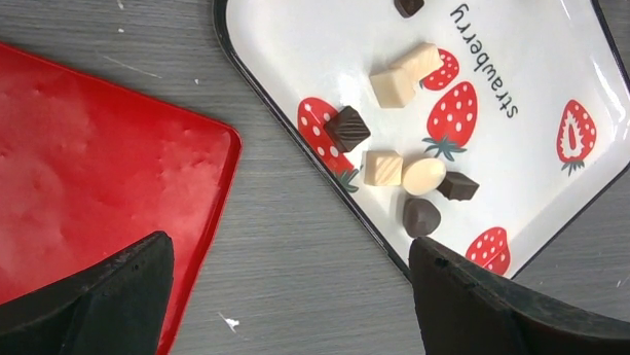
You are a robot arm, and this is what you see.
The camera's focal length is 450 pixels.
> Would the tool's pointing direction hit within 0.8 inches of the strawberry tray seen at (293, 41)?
No
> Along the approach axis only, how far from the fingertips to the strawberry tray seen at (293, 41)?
Approximately 19.7 centimeters
